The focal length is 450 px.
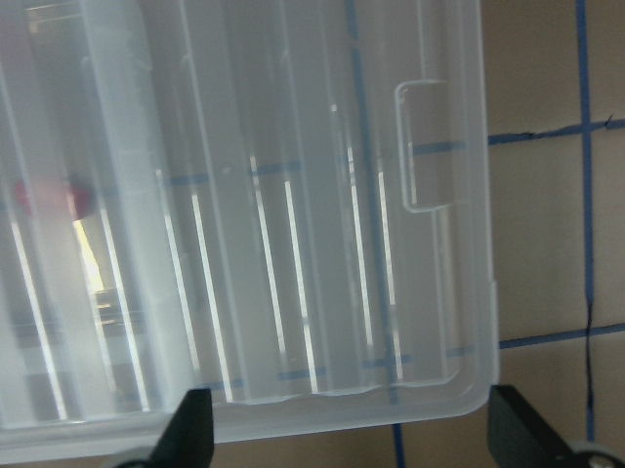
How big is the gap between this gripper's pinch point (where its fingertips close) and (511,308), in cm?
42.2

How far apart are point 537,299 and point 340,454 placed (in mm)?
300

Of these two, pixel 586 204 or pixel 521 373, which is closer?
pixel 586 204

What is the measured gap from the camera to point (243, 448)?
1.781 ft

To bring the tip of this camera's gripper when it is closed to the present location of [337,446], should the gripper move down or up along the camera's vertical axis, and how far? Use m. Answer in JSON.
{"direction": "down", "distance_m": 0.202}

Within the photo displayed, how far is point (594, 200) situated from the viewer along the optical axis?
502mm

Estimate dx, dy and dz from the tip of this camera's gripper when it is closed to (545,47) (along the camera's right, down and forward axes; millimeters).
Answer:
(225, -252, 309)

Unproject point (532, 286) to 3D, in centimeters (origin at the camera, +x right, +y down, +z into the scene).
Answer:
(24.6, 6.4, 51.8)

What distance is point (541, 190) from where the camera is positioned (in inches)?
19.57

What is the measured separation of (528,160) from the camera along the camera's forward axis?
490mm

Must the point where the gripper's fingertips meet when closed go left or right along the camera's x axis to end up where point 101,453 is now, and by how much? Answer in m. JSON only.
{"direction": "left", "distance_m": 0.169}

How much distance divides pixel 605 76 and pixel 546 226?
170 mm

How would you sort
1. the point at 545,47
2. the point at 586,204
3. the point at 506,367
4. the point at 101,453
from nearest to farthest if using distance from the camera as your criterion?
the point at 101,453, the point at 545,47, the point at 586,204, the point at 506,367

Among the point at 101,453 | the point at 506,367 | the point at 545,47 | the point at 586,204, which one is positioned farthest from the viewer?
the point at 506,367

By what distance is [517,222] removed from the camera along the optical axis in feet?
1.65

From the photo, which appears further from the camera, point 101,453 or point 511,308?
point 511,308

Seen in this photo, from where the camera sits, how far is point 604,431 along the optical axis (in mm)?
558

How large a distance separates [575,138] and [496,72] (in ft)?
0.38

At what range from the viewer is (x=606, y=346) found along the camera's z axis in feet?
1.76

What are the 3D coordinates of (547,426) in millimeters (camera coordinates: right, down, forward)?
(60, 52, 118)

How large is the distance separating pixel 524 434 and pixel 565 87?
462 mm

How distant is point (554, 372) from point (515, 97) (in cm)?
32.7

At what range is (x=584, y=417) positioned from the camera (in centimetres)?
55.3

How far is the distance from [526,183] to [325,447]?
0.39 metres

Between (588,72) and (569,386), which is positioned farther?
(569,386)

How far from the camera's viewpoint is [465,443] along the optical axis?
553 mm

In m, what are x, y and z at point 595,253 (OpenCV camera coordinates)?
(0.316, 0.026, 0.514)
